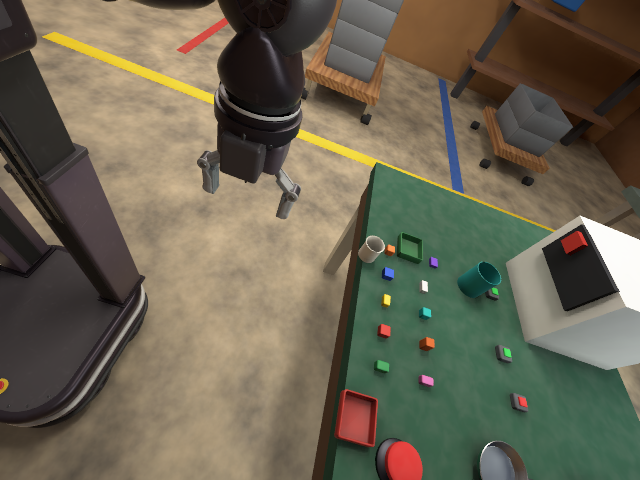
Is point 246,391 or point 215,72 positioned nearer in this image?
point 246,391

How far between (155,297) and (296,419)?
86.9 centimetres

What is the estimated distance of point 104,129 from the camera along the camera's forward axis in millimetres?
1891

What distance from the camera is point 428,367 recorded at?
743mm

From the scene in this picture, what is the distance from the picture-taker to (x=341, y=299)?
167.9cm

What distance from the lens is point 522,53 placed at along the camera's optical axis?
12.894 ft

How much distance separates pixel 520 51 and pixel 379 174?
4.371 m

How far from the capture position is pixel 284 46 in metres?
0.173

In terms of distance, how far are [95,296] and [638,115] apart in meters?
6.473

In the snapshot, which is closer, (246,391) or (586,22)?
(246,391)

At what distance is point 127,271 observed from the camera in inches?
40.51

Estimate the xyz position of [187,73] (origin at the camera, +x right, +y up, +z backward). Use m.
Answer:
(-1.156, 1.453, -2.514)

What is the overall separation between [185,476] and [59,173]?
111.5 centimetres

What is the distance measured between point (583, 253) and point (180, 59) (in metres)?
3.166

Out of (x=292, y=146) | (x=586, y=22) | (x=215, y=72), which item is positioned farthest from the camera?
(x=586, y=22)

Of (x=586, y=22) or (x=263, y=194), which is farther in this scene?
(x=586, y=22)

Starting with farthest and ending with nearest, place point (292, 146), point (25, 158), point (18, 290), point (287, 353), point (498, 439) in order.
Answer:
point (292, 146)
point (287, 353)
point (18, 290)
point (498, 439)
point (25, 158)

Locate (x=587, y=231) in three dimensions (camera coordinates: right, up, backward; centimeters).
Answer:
(75.4, 2.4, -81.2)

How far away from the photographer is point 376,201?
1057 mm

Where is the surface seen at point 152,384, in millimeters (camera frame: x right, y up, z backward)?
(-694, -599, -1194)

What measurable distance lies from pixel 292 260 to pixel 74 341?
1033mm

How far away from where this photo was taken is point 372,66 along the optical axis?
2621 mm

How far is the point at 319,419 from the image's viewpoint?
1297mm
